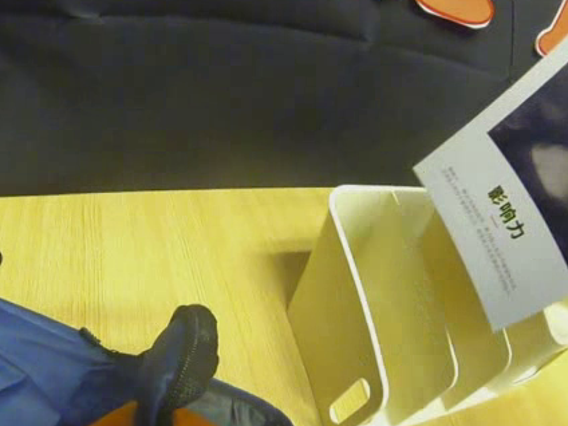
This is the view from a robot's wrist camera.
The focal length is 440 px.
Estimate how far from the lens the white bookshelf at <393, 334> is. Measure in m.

approx. 0.459 m

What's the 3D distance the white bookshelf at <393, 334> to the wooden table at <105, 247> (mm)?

approx. 389 mm

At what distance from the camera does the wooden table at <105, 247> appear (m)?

approx. 0.536 m

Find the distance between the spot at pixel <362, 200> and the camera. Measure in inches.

approx. 18.3 in

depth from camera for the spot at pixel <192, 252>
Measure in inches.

approx. 22.5 in

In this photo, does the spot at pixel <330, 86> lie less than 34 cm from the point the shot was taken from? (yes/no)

no

